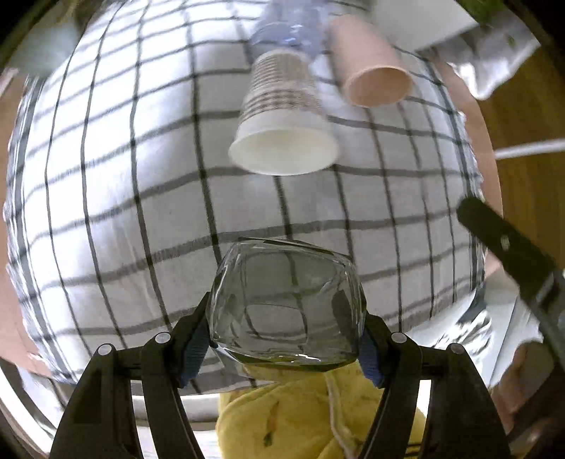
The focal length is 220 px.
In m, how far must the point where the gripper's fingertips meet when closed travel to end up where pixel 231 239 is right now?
0.067

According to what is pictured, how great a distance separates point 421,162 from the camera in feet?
0.696

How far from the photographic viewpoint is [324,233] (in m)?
0.188

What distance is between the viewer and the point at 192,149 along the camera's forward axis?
0.160m

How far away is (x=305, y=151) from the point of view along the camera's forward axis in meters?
0.136

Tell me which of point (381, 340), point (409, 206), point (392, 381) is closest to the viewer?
point (392, 381)

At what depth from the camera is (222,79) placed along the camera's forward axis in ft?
0.521

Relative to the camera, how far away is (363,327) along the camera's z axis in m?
0.086

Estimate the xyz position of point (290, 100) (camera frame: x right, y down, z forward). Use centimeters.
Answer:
(0.6, -8.3, 11.1)

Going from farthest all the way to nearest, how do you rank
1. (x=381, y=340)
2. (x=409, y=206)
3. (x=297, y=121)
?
(x=409, y=206) > (x=297, y=121) > (x=381, y=340)

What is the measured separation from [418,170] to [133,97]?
0.320 meters

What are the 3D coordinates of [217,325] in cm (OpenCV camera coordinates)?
(-2.7, 3.7, 8.7)

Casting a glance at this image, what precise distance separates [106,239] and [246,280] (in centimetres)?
15.0

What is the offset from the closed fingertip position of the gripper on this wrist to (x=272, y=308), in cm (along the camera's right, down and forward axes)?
(-0.3, -0.6, -4.4)

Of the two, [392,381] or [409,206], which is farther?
[409,206]

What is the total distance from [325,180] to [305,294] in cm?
12.6

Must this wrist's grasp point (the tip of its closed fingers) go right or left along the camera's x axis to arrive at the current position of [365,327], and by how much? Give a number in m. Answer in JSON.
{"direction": "right", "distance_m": 0.037}

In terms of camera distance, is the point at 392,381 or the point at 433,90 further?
the point at 433,90

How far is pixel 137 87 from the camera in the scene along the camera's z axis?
14.0cm

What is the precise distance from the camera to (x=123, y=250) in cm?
15.2

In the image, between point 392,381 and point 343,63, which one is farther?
point 343,63

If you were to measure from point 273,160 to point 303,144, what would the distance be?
3.1 centimetres

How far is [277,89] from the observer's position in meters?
0.114

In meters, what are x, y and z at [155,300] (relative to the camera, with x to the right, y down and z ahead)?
(-0.107, 0.052, 0.160)

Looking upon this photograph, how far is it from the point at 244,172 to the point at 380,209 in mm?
135

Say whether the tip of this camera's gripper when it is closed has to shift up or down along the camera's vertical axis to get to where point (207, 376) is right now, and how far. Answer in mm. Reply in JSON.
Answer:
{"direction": "down", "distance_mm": 99}

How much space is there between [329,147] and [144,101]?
17.6cm
